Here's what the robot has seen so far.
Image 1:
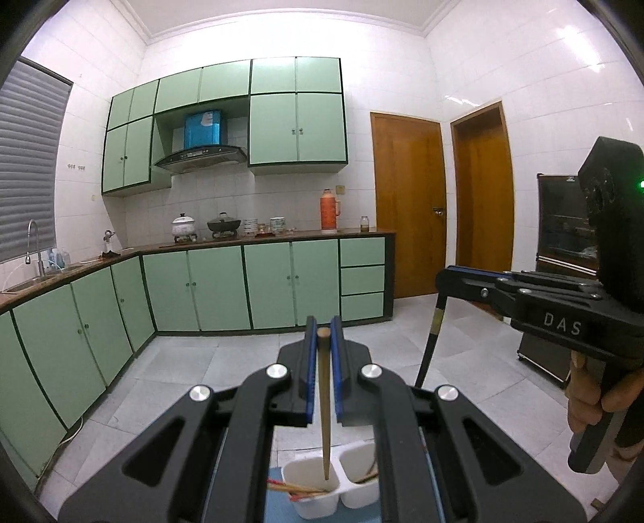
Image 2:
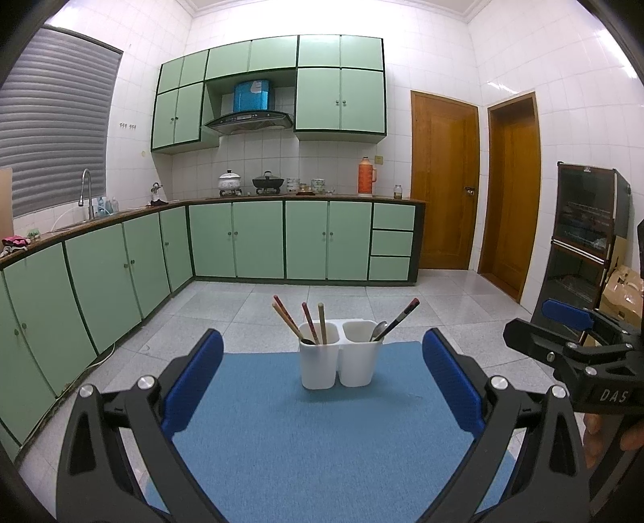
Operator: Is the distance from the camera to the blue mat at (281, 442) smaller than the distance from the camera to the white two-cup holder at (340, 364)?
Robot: Yes.
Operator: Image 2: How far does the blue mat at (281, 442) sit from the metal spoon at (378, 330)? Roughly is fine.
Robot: Around 0.3 m, point to point.
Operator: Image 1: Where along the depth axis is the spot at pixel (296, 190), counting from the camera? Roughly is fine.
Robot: Approximately 2.3 m.
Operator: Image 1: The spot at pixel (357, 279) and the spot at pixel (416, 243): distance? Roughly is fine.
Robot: The distance is about 1.1 m.
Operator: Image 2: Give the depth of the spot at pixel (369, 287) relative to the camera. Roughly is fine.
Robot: Looks like 2.2 m.
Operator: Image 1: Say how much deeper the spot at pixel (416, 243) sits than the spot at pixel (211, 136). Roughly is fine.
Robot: Just about 0.8 m.
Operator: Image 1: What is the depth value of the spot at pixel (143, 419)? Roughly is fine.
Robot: Maybe 0.9 m.
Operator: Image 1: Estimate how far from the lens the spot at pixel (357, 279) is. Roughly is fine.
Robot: The depth is 2.0 m.
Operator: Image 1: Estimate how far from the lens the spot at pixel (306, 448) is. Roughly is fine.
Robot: Depth: 0.9 m.
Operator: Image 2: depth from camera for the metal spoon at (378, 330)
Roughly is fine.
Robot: Roughly 0.4 m.
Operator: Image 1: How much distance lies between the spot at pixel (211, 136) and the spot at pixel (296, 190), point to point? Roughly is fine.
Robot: It comes to 1.0 m.
